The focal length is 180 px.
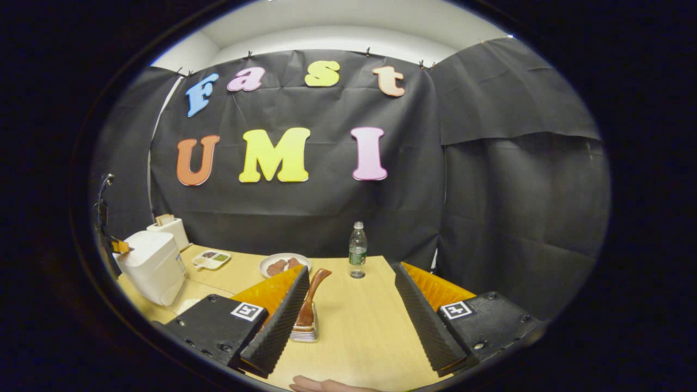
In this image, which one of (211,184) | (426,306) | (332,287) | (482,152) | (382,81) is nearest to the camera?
(426,306)

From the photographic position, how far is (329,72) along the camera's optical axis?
28.67 inches

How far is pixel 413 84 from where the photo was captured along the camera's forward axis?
31.06 inches

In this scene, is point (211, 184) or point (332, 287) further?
point (211, 184)

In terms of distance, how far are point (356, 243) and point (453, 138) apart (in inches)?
31.00

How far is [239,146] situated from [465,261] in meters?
1.308

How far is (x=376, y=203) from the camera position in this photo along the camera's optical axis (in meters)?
0.850

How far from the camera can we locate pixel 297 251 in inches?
31.39

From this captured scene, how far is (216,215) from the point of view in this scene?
699 millimetres

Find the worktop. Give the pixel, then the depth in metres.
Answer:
[360,326], 0.314 metres

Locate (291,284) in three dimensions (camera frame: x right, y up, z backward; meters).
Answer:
(-0.043, -0.071, -0.110)

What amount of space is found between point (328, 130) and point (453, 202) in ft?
2.505

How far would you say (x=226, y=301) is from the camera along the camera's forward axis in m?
0.062

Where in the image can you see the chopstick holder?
[305,331]

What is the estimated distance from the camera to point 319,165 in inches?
31.45

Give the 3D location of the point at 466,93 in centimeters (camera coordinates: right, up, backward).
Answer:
(61.9, 63.7, -58.6)

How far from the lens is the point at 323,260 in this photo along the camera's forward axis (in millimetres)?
694

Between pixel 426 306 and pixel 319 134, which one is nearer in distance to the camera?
pixel 426 306

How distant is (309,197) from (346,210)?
185mm
